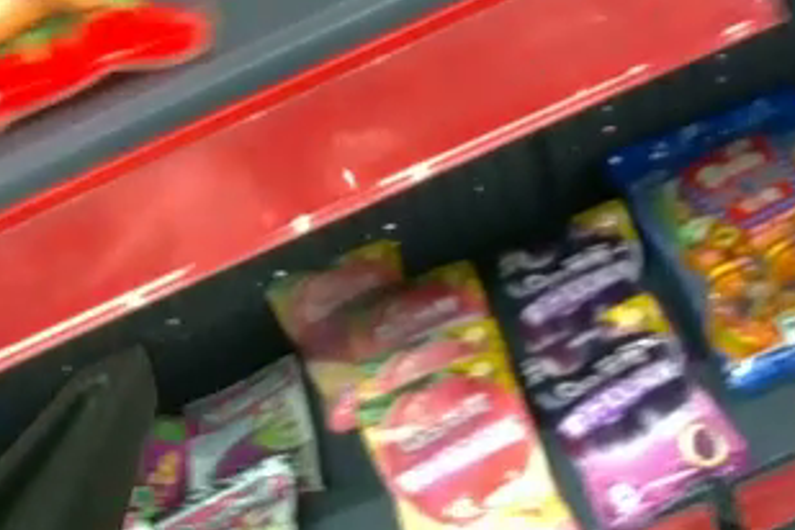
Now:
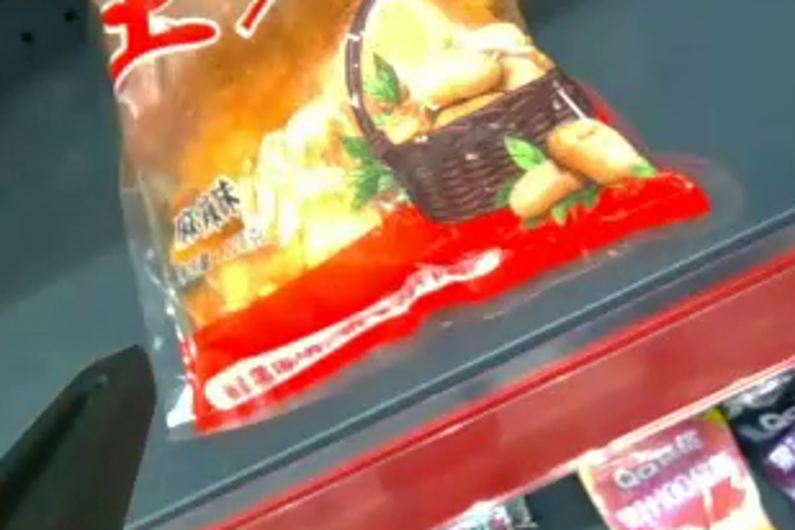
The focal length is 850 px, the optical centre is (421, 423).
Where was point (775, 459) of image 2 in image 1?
[568, 427]
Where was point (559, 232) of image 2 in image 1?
[44, 66]
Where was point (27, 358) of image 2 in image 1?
out of view
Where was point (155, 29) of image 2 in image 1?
out of view
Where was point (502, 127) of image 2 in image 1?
out of view
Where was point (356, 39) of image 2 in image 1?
out of view
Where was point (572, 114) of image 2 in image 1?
out of view
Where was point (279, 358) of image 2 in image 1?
out of view
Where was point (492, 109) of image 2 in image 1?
out of view
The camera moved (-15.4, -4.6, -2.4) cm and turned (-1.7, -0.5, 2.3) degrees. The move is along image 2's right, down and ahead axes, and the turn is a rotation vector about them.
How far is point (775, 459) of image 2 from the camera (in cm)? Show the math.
Same point in image 1: (568, 427)
Lens distortion: small
With the camera's turn undone = (568, 427) rotated by (1.7, 0.5, -2.3) degrees = (575, 396)
Parallax in x = 575 - 775 = -200 px
Pixels from centre = 575 - 421 = 154 px
Depth = (focal length * move right - pixels from centre * move ahead) / parallax = (850 * (-15.4) - 154 * (-2.4)) / (-200) = (-13090 - (-369.6)) / (-200) = -12720.4 / (-200) = 63.6 cm
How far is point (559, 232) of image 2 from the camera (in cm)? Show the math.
Same point in image 1: (44, 66)
Lens distortion: small
With the camera's turn undone = (44, 66) rotated by (1.7, 0.5, -2.3) degrees = (33, 53)
Parallax in x = 33 - 559 = -526 px
Pixels from centre = 33 - 421 = -388 px
Depth = (focal length * move right - pixels from centre * move ahead) / parallax = (850 * (-15.4) - (-388) * (-2.4)) / (-526) = (-13090 - 931.2) / (-526) = -14021.2 / (-526) = 26.7 cm
